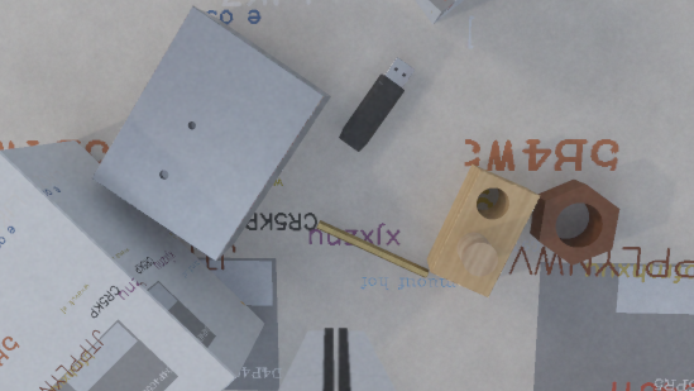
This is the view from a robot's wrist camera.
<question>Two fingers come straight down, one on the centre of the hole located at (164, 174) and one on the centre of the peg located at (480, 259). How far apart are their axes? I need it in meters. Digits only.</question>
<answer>0.165</answer>
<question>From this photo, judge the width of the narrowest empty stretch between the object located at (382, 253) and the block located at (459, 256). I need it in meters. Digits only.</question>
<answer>0.005</answer>
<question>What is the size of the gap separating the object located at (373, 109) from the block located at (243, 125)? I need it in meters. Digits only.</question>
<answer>0.016</answer>
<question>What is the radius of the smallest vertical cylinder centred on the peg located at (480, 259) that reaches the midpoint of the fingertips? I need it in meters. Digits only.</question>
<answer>0.063</answer>
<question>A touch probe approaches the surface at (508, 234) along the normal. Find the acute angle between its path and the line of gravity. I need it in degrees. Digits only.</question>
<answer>0</answer>
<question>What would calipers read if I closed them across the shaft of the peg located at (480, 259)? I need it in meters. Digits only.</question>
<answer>0.017</answer>
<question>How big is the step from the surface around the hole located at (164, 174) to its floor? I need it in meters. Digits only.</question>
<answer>0.004</answer>
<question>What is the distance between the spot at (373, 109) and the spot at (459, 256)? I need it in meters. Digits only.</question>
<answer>0.091</answer>
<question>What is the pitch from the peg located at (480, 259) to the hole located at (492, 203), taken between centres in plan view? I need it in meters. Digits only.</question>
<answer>0.026</answer>
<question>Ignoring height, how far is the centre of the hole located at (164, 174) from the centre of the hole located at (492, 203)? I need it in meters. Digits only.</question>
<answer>0.170</answer>
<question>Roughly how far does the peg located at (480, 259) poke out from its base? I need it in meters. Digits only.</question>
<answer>0.023</answer>
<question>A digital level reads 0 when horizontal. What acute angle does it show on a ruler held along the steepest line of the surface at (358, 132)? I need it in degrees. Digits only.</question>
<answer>1</answer>
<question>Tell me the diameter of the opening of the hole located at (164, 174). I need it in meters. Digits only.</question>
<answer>0.005</answer>
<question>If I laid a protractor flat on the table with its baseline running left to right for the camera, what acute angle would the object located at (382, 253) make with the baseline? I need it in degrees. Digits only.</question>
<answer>24</answer>
